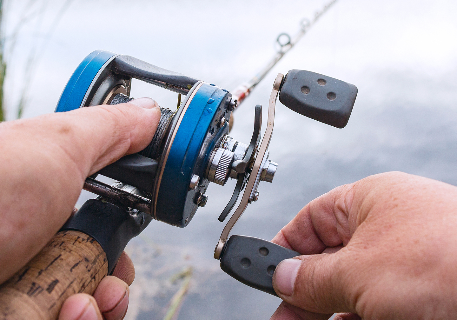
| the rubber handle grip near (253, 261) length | 0.031 meters |
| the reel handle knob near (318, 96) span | 0.030 meters |
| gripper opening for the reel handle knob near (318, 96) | 0.019 meters |
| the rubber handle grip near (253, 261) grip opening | 0.020 meters |
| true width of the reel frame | 0.063 meters |
